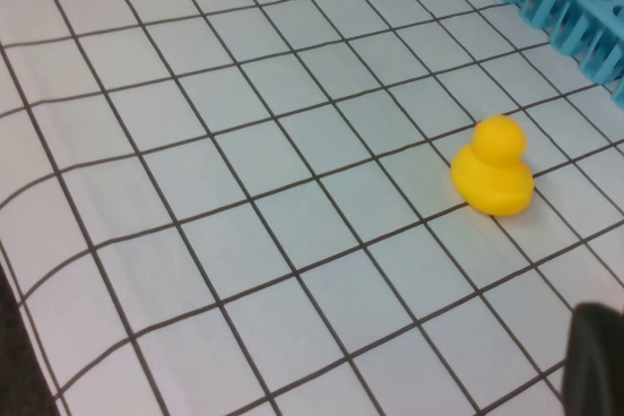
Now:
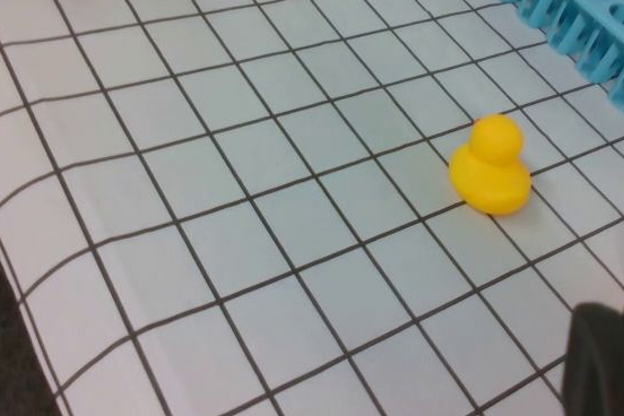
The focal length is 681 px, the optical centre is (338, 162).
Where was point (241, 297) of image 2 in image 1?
[241, 299]
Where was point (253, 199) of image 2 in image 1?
[254, 200]
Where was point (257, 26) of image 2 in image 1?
[258, 27]
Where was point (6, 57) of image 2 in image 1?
[6, 58]
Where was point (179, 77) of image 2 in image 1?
[180, 78]
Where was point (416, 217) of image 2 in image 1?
[418, 219]
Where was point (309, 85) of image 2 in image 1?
[310, 86]
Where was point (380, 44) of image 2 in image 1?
[382, 45]
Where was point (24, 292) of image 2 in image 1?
[24, 294]
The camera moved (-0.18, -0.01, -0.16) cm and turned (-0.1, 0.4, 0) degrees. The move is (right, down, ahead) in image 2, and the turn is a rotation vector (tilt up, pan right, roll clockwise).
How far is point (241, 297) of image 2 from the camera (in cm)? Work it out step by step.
Match in image 1: (241, 299)
Lens distortion: small
With the camera's turn undone = (241, 299) rotated by (0.1, -0.4, 0) degrees = (236, 298)
Parallax in x = 236 − 241 = -5 px, too small to triangulate
Depth by eye ≈ 32.0 cm
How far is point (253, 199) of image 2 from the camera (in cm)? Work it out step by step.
Match in image 1: (254, 200)
Lens distortion: small
With the camera's turn undone = (254, 200) rotated by (0.1, -0.4, 0) degrees = (249, 199)
Parallax in x = 249 − 253 = -4 px, too small to triangulate
Depth by eye ≈ 35.9 cm
